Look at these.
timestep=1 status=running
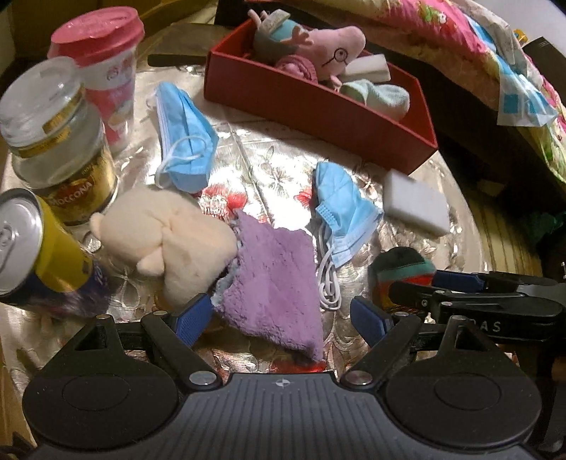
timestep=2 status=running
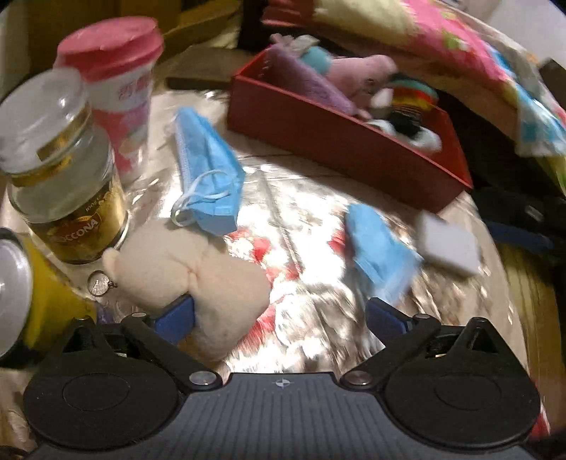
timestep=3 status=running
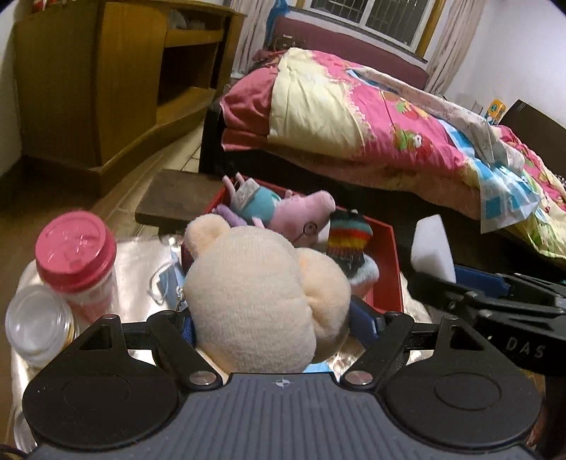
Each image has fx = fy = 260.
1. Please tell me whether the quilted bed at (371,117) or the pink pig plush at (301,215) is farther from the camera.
quilted bed
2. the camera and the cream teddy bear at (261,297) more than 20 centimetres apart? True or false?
False.
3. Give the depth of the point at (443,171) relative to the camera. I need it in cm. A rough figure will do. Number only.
49
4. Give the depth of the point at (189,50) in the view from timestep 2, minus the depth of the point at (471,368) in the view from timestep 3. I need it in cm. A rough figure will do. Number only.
32
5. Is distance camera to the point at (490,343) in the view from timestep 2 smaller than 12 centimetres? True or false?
True.
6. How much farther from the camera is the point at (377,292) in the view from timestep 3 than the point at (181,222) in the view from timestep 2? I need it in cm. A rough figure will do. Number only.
23
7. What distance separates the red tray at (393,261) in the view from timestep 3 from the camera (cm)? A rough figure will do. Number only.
37
